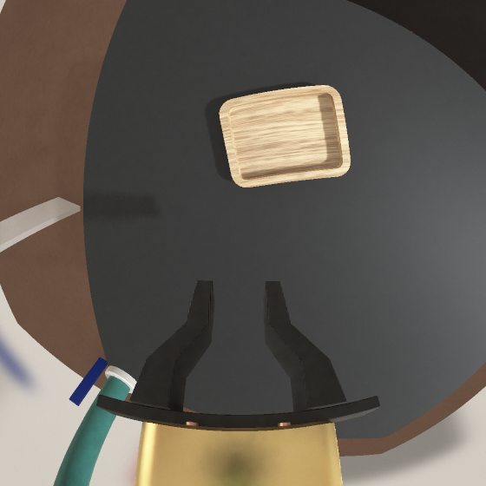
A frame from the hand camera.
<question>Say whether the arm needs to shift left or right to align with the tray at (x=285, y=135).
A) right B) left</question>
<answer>A</answer>
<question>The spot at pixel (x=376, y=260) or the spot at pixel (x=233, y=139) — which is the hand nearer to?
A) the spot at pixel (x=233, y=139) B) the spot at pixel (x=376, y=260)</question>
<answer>A</answer>
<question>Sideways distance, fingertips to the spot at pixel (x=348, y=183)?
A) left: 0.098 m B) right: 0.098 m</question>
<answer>B</answer>
